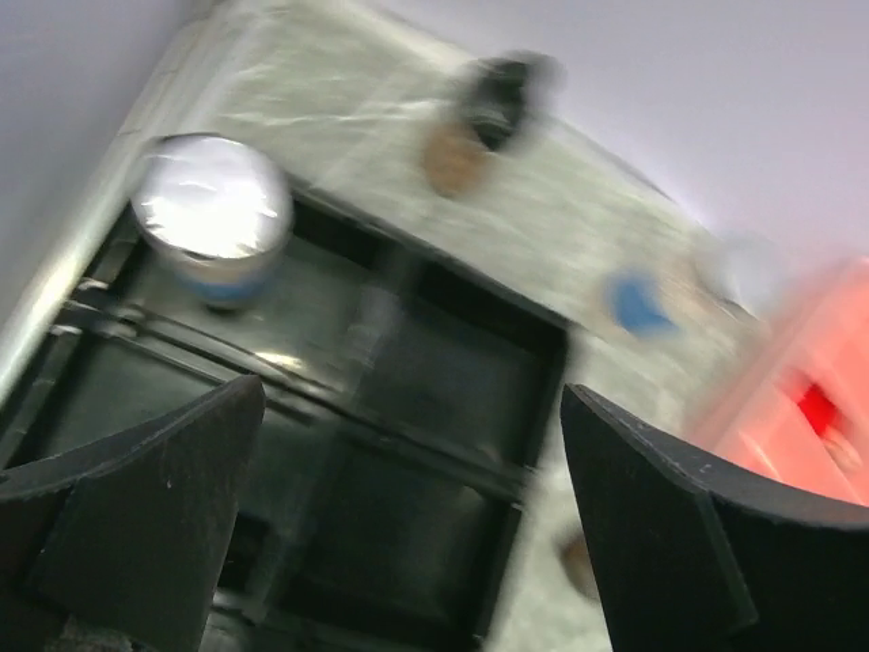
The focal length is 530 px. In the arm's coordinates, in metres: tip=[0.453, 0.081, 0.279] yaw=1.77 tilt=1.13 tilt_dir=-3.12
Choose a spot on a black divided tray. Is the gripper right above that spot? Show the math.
Black divided tray: at (409, 372)
Going straight down, the gripper lands at: (318, 419)
Offset right in the image ≈ 0.080 m
Offset up in the image ≈ 0.041 m
Image right, in the arm's axes = (cos(yaw), sin(yaw)) = (cos(1.77), sin(1.77)) = (-0.198, 0.980)
Image up, in the arm's axes = (-sin(yaw), cos(yaw)) = (-0.980, -0.198)
Move = offset right * image right + offset up * image up = 0.080 * (-0.198, 0.980) + 0.041 * (-0.980, -0.198) = (-0.056, 0.070) m
Goal = tip + move = (0.453, 0.081) + (-0.056, 0.070) = (0.397, 0.151) m
Length of the move = sqrt((-0.056)^2 + 0.070^2) = 0.090 m
Lined up (within 0.02 m)? 0.090 >= 0.02, so no
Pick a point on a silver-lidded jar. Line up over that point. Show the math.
Silver-lidded jar: at (212, 203)
Going straight down, the gripper lands at: (318, 419)
Offset right in the image ≈ -0.063 m
Offset up in the image ≈ 0.092 m
Image right, in the arm's axes = (cos(yaw), sin(yaw)) = (cos(1.77), sin(1.77)) = (-0.198, 0.980)
Image up, in the arm's axes = (-sin(yaw), cos(yaw)) = (-0.980, -0.198)
Move = offset right * image right + offset up * image up = -0.063 * (-0.198, 0.980) + 0.092 * (-0.980, -0.198) = (-0.078, -0.080) m
Goal = tip + move = (0.453, 0.081) + (-0.078, -0.080) = (0.375, 0.001) m
Length of the move = sqrt((-0.078)^2 + (-0.080)^2) = 0.112 m
Already lined up (within 0.02 m)? 0.112 >= 0.02, so no
